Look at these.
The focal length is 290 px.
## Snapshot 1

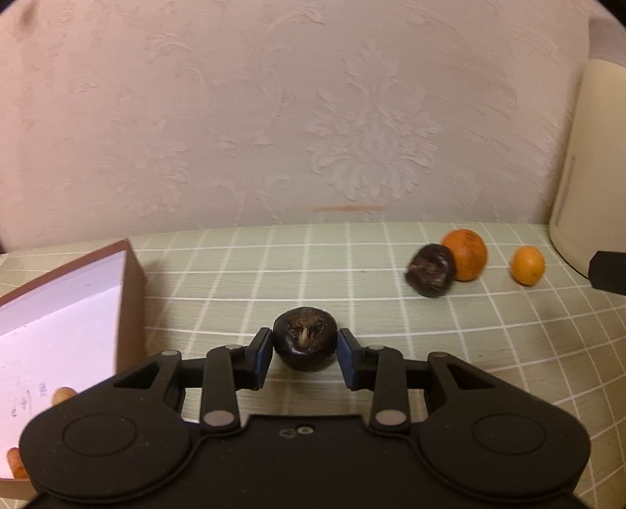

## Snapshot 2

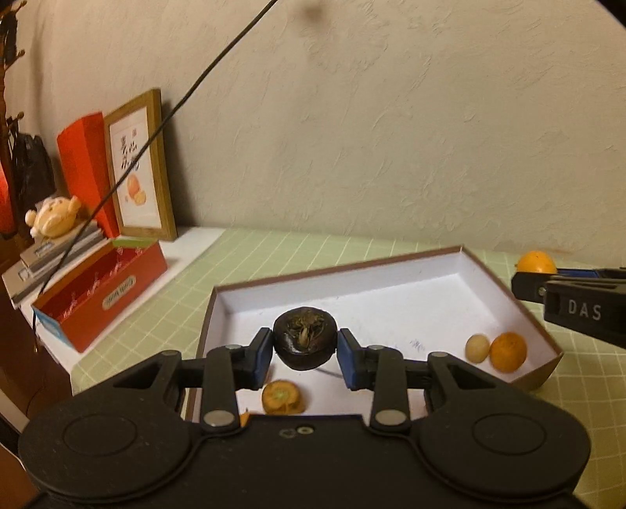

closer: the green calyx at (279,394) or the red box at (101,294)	The green calyx.
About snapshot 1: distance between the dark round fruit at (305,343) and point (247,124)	22.5 cm.
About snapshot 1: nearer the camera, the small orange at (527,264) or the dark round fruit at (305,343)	The dark round fruit.
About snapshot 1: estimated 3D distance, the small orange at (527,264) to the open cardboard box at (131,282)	32.6 cm.
